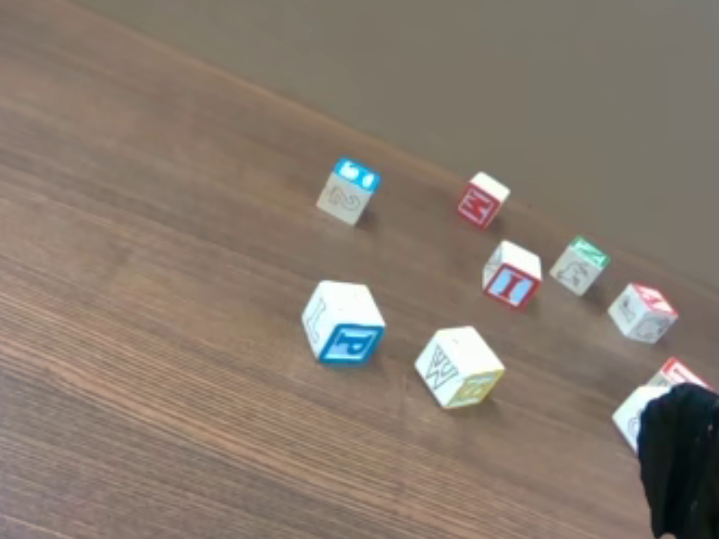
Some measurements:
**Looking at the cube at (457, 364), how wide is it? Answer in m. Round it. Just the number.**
0.04

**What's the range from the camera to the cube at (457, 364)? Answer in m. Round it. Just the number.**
0.37

